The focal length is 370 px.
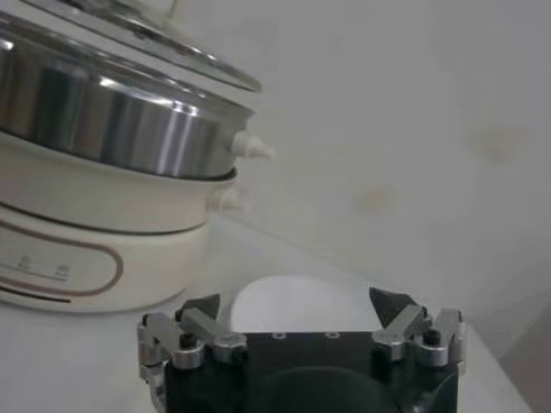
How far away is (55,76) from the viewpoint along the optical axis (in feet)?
0.831

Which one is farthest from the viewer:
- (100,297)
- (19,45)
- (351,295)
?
(351,295)

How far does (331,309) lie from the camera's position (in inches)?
20.36

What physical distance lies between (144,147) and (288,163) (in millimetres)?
443

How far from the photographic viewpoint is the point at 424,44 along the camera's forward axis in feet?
2.103

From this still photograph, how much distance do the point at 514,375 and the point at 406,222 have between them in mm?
389

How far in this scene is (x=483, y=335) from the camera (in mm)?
722

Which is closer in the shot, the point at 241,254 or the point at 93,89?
the point at 93,89

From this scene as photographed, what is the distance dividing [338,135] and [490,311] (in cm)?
45.7

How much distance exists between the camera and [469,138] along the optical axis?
0.659m

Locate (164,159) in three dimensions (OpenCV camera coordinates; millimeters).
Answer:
(-91, -38, 306)

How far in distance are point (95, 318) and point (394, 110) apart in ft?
1.884

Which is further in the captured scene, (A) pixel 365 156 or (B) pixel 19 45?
(A) pixel 365 156

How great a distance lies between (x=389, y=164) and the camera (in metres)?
0.688

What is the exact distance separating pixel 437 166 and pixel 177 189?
52.2 cm

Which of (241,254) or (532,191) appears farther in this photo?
(532,191)

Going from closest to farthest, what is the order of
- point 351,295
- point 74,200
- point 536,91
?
point 74,200 → point 351,295 → point 536,91

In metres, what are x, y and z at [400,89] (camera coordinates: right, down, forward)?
(0.223, -0.209, 0.661)

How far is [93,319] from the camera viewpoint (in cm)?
34.2

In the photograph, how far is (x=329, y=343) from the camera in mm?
159

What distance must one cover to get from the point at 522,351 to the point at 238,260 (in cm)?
60.5

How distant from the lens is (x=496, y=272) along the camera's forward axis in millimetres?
696

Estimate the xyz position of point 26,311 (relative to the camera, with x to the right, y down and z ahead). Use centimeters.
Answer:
(-21.7, 9.2, 32.1)
